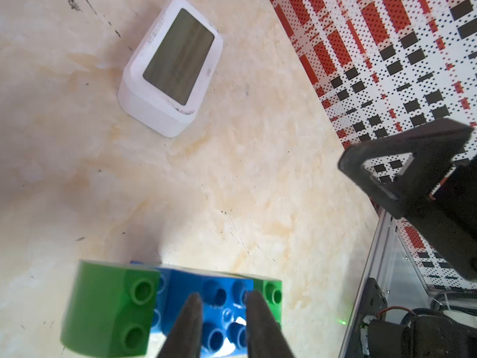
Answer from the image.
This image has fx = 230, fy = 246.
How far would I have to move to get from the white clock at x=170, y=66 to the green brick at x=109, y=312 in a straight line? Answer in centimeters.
I'd say 20.4 cm.
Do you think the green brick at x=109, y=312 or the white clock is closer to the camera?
The green brick is in front.
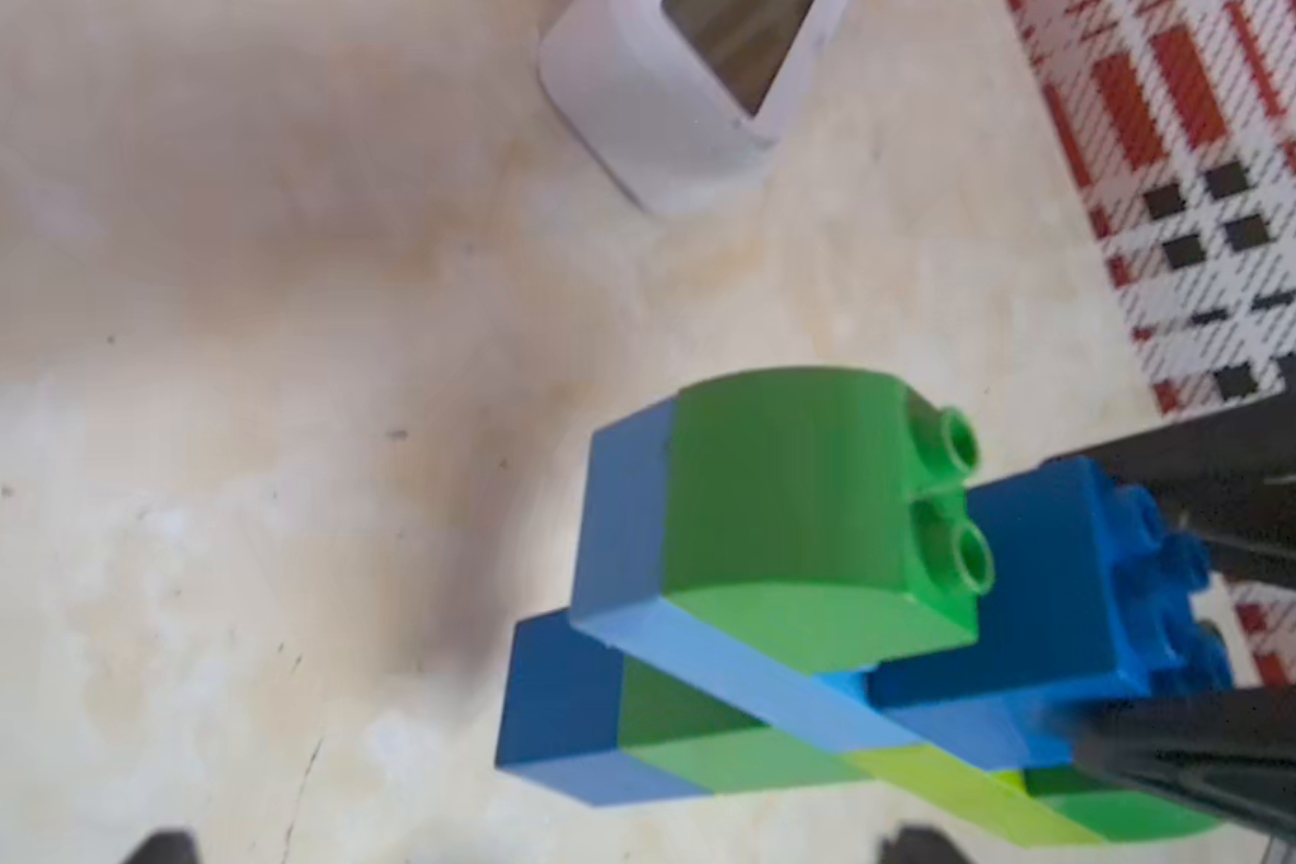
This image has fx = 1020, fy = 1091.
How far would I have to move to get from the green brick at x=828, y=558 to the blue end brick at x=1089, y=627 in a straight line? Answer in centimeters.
I'd say 4.2 cm.
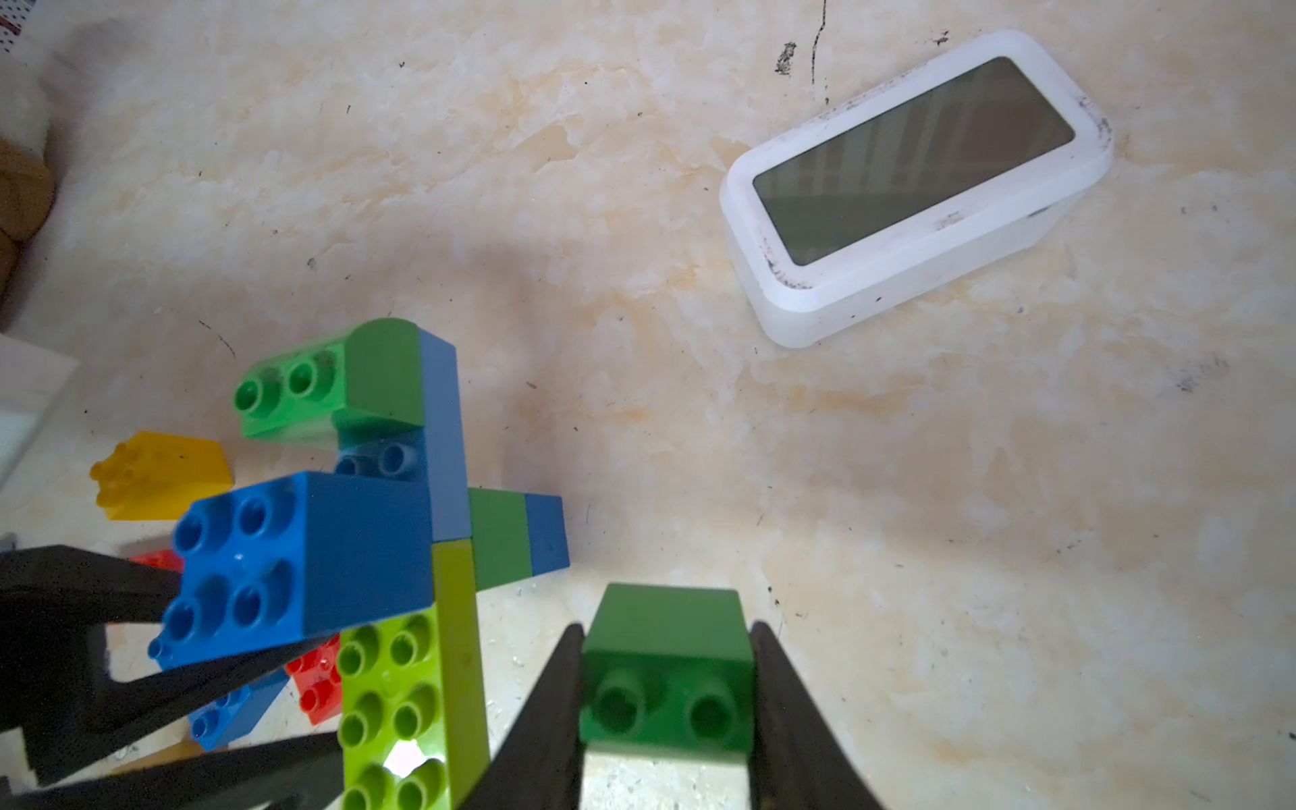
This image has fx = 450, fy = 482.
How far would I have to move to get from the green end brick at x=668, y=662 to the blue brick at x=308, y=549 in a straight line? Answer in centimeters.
I'd say 7.5 cm.
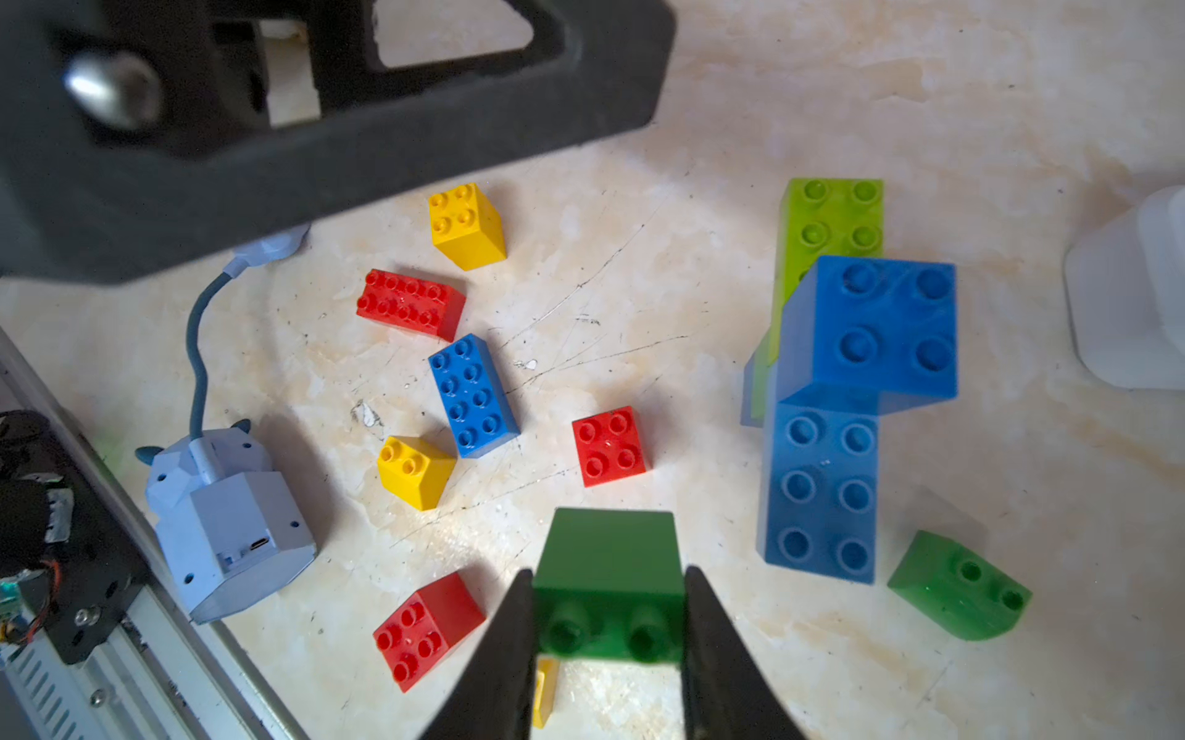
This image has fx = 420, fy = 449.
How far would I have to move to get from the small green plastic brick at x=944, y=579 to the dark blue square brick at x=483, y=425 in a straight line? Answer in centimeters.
I'd say 22.8 cm.
